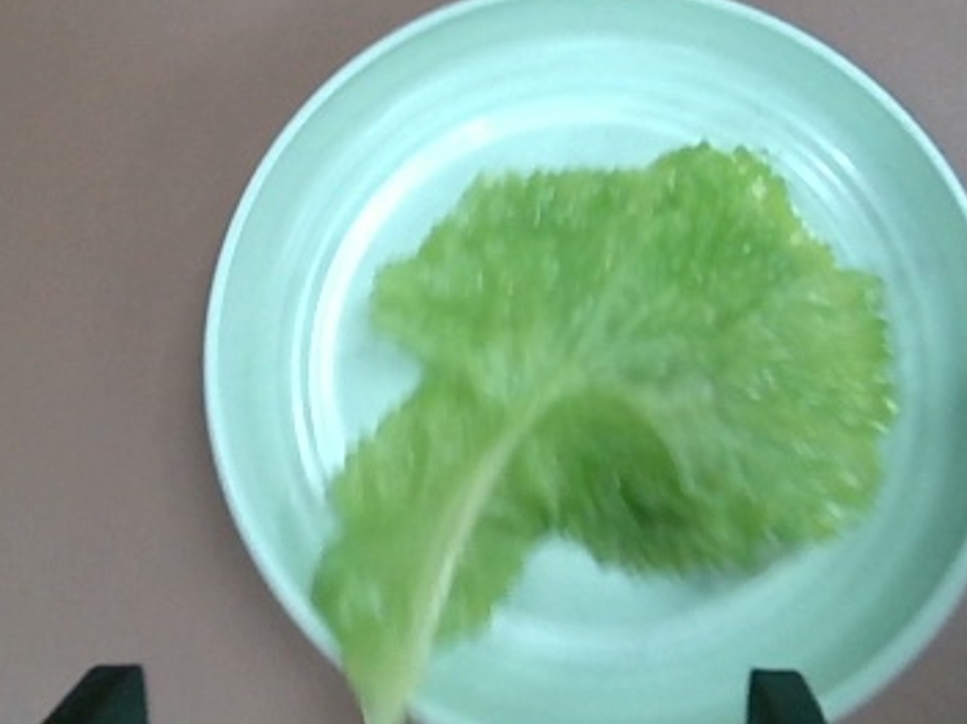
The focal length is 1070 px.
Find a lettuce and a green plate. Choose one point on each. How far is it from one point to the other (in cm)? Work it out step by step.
Lettuce: at (654, 367), depth ≈ 25.7 cm
Green plate: at (604, 675), depth ≈ 25.3 cm
Gap across the image ≈ 7.4 cm
Depth gap = 25.7 − 25.3 = 0.4 cm
Total distance = √(gap across the image² + depth gap²) = √(7.4² + 0.4²) = 7.4 cm
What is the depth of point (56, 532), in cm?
26.8
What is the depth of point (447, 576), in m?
0.232
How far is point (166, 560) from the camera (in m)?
0.268
